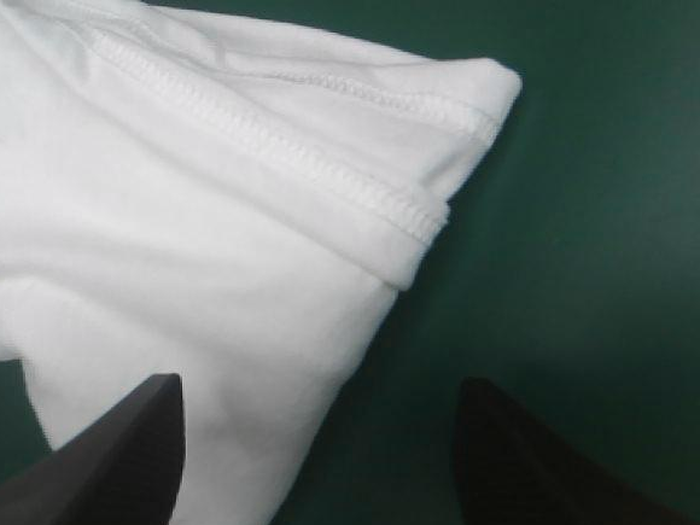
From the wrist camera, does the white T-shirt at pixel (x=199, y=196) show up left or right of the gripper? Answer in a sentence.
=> Relative to the gripper, the white T-shirt at pixel (x=199, y=196) is on the left.
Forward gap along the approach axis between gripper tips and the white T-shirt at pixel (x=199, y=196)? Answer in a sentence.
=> The forward distance from the fingertips along the tool axis to the white T-shirt at pixel (x=199, y=196) is 5.1 centimetres.
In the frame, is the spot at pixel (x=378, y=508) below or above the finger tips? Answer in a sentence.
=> The spot at pixel (x=378, y=508) appears below the finger tips in the frame.
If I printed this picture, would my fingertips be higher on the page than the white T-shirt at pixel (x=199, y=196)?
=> No.
